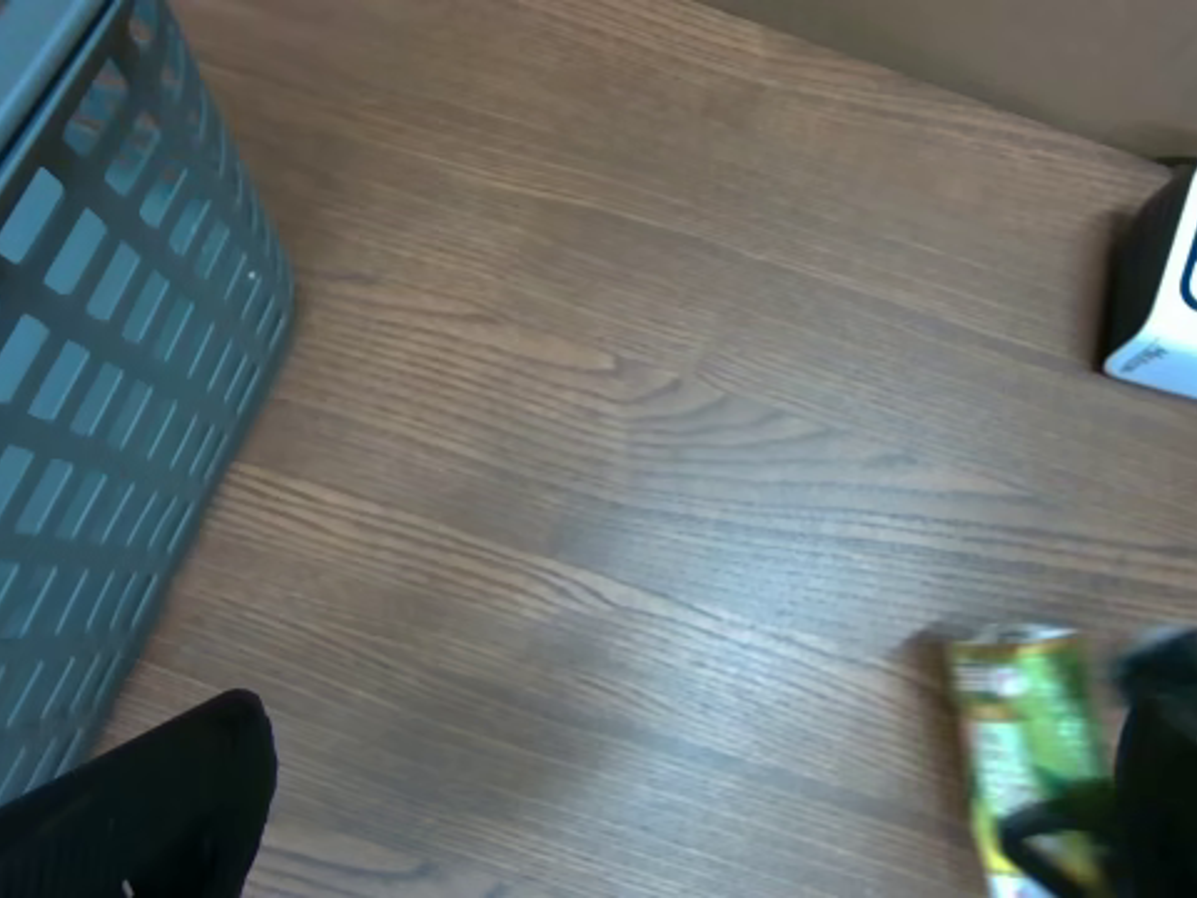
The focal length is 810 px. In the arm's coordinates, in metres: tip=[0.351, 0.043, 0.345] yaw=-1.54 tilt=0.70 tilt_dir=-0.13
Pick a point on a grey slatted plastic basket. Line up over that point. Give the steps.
Grey slatted plastic basket: at (88, 288)
Where the gripper would land: (588, 666)
Offset right in the picture ≈ -0.167 m
Offset up in the picture ≈ 0.118 m
Picture right, in the arm's axes = (cos(yaw), sin(yaw)) = (cos(-1.54), sin(-1.54)) = (0.031, -1.000)
Picture up, in the arm's axes = (-sin(yaw), cos(yaw)) = (1.000, 0.031)
Move = offset right × picture right + offset up × picture up = -0.167 × (0.031, -1.000) + 0.118 × (1.000, 0.031) = (0.113, 0.171) m
Target = tip + move = (0.351, 0.043) + (0.113, 0.171) = (0.464, 0.214) m
Distance to move = √(0.113² + 0.171²) = 0.205 m
Lined up to begin with (within 0.02 m)? 0.205 ≥ 0.02, so no
